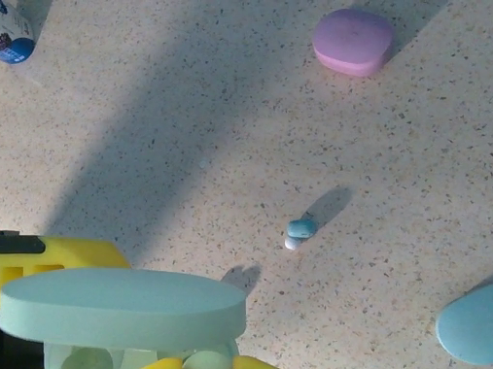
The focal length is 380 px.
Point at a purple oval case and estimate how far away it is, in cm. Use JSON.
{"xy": [353, 39], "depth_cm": 28.1}
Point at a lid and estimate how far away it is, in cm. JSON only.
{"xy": [98, 308], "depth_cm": 7.6}
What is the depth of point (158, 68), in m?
0.393
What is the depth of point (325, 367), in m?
0.283
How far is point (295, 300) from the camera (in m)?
0.300
